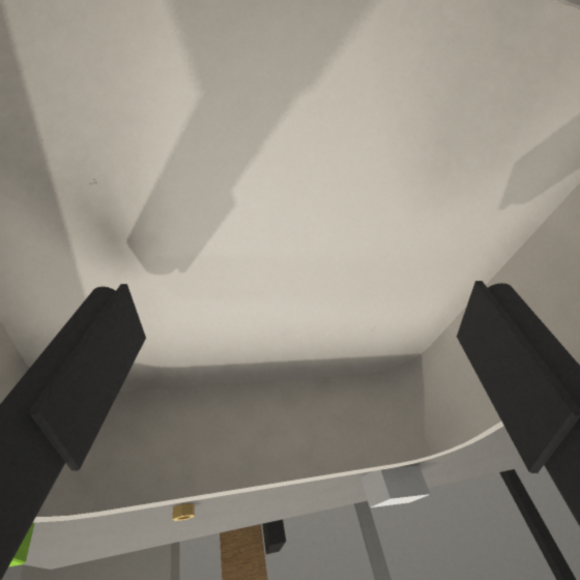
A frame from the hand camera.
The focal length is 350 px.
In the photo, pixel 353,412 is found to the right of the gripper.
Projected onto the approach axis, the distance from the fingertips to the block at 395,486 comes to 12.0 centimetres.
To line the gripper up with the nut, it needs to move 10.7 centimetres to the left.
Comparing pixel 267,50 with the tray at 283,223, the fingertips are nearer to the tray.
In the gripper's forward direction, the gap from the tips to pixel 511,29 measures 2.1 centimetres.
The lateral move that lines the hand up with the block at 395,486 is 11.2 centimetres to the right.
